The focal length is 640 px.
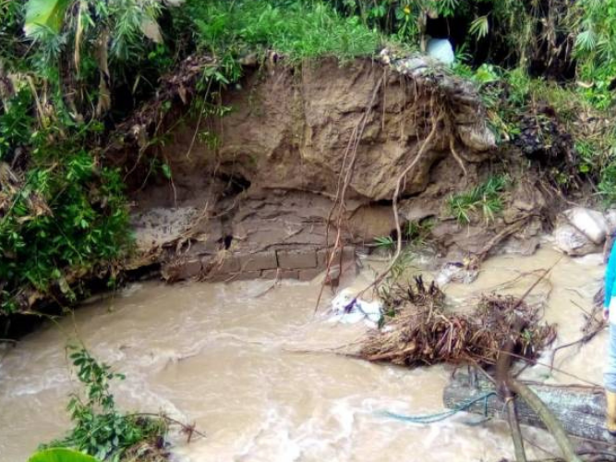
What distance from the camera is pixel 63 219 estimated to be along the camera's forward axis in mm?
5548

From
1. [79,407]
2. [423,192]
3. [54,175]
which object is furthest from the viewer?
[423,192]

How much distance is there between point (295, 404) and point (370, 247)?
7.23ft

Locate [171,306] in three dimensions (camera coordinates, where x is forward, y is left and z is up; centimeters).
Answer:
(611, 130, -71)

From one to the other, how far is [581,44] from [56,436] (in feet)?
19.4

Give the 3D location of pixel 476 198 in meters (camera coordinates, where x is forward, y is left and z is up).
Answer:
(6.24, -1.65, 0.32)

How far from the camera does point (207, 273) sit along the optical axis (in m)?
6.44

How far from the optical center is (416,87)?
5.77 meters

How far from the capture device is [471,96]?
230 inches

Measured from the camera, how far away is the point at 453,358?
4.85m

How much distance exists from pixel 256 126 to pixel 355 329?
85.1 inches

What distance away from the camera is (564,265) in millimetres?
5720

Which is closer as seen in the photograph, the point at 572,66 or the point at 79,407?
the point at 79,407

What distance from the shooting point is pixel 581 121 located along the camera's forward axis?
6.40 m

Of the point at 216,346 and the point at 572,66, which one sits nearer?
the point at 216,346

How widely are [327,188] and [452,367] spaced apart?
90.4 inches

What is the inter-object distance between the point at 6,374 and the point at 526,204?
16.0ft

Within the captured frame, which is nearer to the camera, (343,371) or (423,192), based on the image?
(343,371)

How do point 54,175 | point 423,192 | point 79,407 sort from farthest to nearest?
1. point 423,192
2. point 54,175
3. point 79,407

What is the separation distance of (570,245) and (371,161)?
201 cm

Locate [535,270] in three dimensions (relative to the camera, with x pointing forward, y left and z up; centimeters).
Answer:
(571, -205, -36)

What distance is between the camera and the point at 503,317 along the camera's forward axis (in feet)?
16.5

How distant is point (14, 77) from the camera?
5506 millimetres
